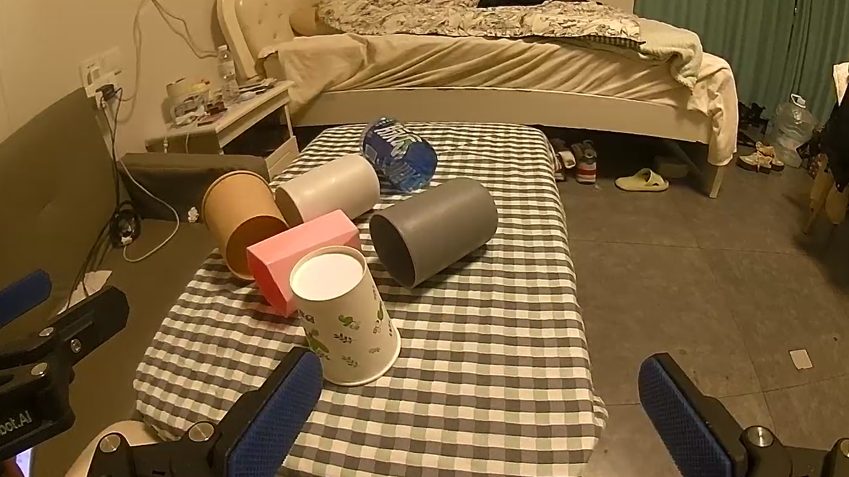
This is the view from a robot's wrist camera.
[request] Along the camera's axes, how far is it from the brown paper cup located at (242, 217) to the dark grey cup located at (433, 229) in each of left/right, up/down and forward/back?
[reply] 7.0 inches right, 0.5 inches down, 0.5 inches forward
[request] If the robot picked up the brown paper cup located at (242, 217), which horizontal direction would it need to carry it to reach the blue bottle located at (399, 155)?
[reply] right
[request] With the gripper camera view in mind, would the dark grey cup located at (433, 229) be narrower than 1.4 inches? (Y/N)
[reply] N
